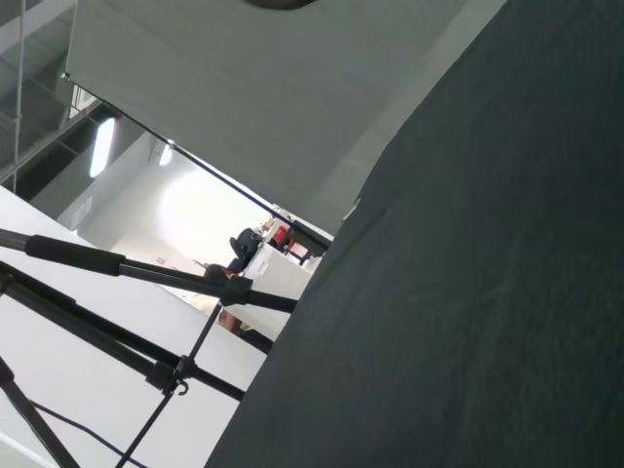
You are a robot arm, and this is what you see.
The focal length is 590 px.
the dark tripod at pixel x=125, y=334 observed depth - 97.6 centimeters.
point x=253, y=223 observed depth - 834.3 centimeters.
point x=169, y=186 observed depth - 833.1 centimeters.
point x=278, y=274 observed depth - 265.1 centimeters.
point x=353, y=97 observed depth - 187.8 centimeters.
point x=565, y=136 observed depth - 27.1 centimeters.
